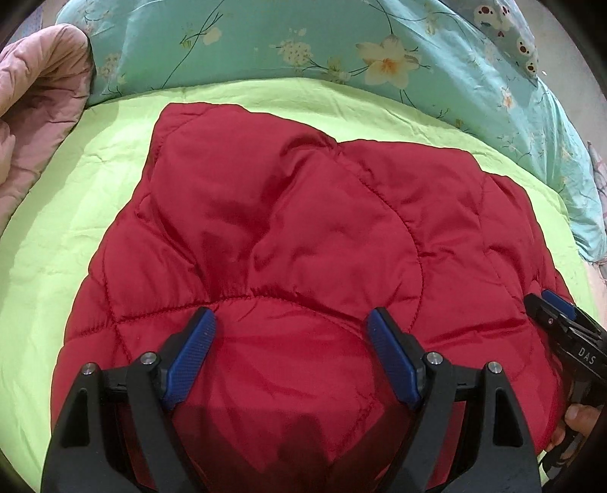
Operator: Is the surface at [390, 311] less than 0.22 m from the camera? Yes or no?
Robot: Yes
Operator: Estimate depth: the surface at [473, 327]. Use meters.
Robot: 0.099 m
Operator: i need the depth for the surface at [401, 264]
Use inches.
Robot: 4.9 in
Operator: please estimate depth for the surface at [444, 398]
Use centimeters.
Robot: 4.8 cm
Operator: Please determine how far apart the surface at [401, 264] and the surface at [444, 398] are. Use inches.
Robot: 3.4 in
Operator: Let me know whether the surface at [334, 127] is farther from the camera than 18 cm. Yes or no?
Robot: Yes
